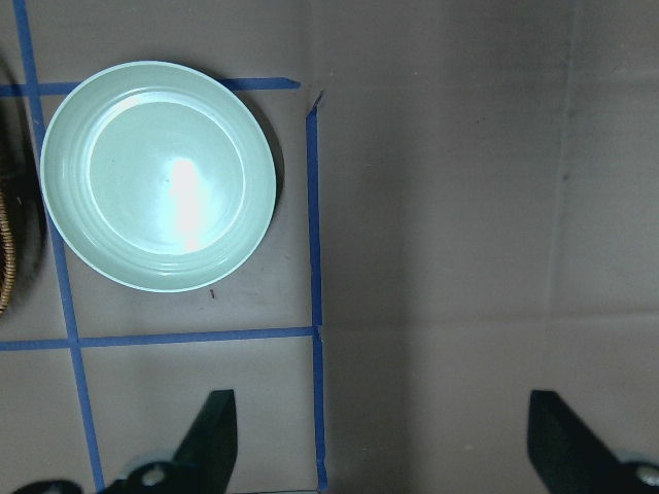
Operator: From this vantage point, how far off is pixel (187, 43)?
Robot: 41.1 cm
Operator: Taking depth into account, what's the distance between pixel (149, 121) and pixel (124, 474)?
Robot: 37.8 cm
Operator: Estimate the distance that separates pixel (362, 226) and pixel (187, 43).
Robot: 22.5 cm
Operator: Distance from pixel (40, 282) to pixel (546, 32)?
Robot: 52.5 cm
